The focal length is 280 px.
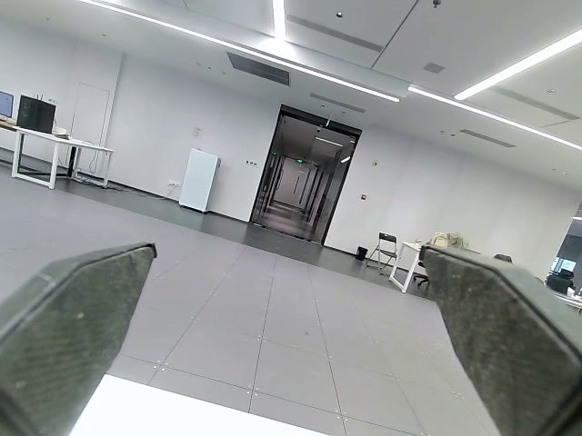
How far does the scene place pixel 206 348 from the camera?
144.4 centimetres

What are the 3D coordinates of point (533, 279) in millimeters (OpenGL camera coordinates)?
(60, -11, -67)

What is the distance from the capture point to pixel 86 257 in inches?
2.90

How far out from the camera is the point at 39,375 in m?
0.06

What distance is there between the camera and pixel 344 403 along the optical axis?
1351 millimetres

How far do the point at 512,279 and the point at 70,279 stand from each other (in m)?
0.11

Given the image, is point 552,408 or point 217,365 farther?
point 217,365

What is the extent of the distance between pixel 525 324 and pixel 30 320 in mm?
112

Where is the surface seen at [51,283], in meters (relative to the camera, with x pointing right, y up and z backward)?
(-0.057, -0.012, -0.066)

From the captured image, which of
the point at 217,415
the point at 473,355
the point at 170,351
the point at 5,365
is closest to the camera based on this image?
the point at 5,365

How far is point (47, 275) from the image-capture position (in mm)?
67

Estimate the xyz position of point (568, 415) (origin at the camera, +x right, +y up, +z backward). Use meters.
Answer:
(0.061, -0.040, -0.058)

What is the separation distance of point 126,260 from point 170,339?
5.102ft

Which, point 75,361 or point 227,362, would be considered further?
point 227,362

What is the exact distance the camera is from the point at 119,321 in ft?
0.27

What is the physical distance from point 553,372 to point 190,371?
1.44 m

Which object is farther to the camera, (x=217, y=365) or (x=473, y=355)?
(x=217, y=365)

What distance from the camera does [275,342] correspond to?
5.494 ft

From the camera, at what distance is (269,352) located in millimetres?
1559

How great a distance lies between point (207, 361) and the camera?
4.446 feet

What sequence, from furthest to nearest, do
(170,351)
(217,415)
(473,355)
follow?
(170,351) > (217,415) > (473,355)

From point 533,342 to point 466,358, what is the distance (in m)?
0.02

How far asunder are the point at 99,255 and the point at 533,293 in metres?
0.11
